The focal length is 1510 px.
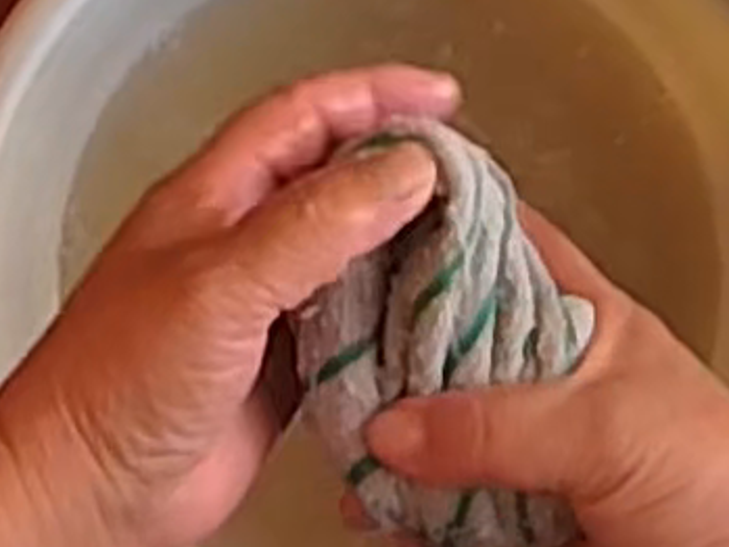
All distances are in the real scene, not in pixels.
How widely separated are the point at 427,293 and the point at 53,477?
0.098 m

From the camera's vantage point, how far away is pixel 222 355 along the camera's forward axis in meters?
0.330

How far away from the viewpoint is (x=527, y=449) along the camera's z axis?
1.158 feet

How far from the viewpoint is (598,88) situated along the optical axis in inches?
28.81

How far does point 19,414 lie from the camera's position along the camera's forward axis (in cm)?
33.2

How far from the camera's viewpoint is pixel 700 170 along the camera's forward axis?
72.7 centimetres

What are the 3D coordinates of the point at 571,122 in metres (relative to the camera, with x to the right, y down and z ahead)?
(0.099, -0.072, 0.734)

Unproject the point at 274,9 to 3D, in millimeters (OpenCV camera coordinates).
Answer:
(-42, -123, 710)

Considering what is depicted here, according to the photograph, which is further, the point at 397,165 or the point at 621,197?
the point at 621,197

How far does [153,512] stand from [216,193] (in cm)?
7.9

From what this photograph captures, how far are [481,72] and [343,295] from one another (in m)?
0.378

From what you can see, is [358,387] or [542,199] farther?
[542,199]

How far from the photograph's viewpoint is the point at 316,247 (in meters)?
0.329

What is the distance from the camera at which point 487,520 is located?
37.4 centimetres

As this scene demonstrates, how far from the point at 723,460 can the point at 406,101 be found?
0.407 ft

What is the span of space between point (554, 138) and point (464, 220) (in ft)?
1.266

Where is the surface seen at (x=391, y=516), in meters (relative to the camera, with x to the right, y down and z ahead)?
(0.007, 0.061, 0.377)

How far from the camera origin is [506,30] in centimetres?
72.6

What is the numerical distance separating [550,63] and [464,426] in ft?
1.323

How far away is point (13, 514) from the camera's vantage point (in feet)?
1.060

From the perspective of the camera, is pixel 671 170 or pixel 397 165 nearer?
pixel 397 165
